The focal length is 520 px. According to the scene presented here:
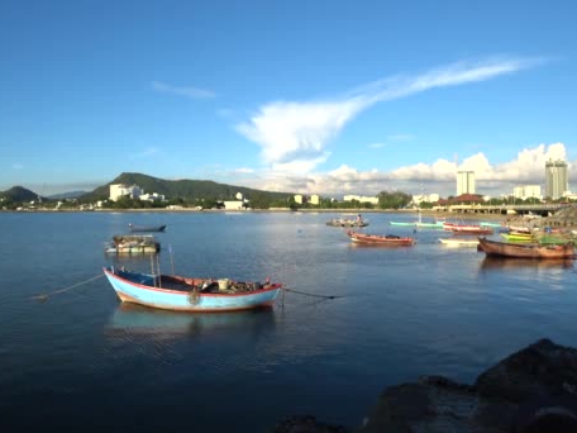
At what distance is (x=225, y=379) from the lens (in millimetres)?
15184

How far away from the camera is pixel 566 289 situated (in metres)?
31.6

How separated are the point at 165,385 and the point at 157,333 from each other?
19.6ft

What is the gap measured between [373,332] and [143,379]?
941 centimetres

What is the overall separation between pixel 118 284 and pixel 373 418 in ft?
60.4

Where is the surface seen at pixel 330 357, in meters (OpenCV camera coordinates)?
(1.41, 4.71, 17.23)

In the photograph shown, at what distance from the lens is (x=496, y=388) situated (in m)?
10.6

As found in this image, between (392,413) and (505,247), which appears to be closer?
(392,413)

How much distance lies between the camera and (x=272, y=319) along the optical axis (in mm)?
22785

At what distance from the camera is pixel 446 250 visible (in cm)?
5861

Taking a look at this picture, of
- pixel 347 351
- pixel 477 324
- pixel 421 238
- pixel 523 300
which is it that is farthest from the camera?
pixel 421 238

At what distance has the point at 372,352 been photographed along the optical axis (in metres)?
17.8

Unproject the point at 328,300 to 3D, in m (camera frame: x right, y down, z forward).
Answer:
(2.11, 4.47, 27.42)

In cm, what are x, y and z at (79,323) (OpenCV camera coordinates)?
(-904, 462, 2203)

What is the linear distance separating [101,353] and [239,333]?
5312 mm

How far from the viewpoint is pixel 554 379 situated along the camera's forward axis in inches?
409

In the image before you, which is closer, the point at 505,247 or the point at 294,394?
the point at 294,394

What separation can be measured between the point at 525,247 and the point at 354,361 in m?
36.4

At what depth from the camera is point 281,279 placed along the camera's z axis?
116 ft

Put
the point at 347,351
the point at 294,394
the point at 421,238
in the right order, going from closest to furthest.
the point at 294,394
the point at 347,351
the point at 421,238

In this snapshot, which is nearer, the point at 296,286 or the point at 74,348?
the point at 74,348

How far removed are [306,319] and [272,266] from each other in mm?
19729

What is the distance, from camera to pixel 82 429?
1199cm
